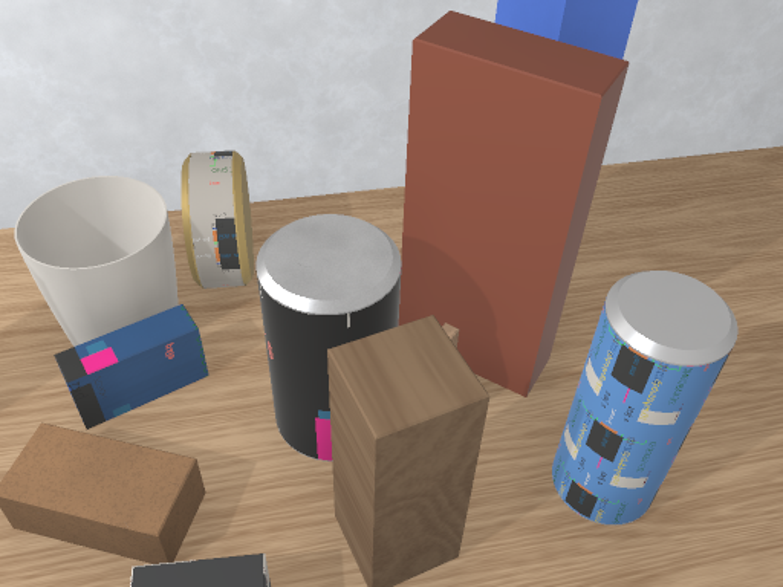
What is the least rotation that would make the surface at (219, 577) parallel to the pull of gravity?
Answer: about 90 degrees
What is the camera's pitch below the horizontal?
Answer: about 45 degrees
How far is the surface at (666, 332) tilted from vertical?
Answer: about 90 degrees
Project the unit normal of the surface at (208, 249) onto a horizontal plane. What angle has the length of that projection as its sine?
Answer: about 75 degrees
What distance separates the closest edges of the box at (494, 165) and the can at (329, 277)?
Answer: about 35 mm
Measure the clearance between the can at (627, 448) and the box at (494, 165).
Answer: about 38 mm
